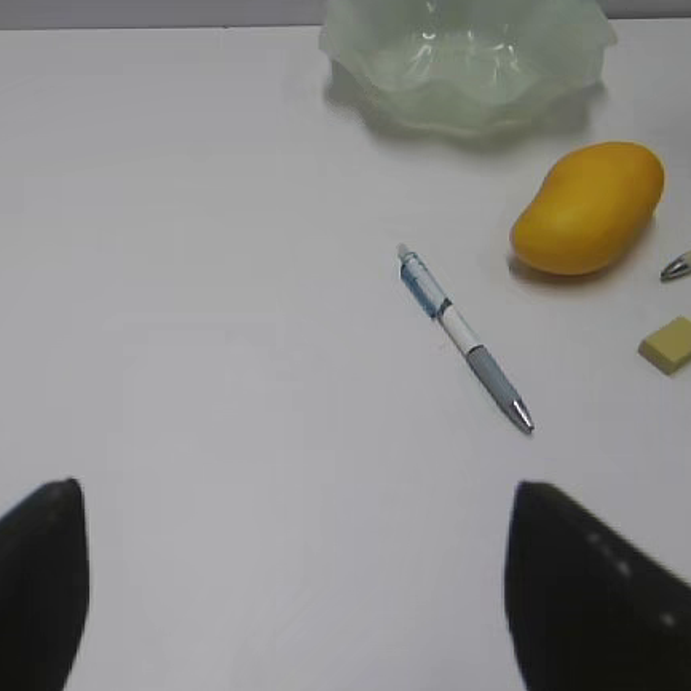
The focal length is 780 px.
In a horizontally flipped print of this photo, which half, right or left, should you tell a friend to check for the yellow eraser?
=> Left
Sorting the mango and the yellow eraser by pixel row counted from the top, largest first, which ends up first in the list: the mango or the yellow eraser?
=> The yellow eraser
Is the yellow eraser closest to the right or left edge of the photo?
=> Right
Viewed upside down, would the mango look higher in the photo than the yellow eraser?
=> No
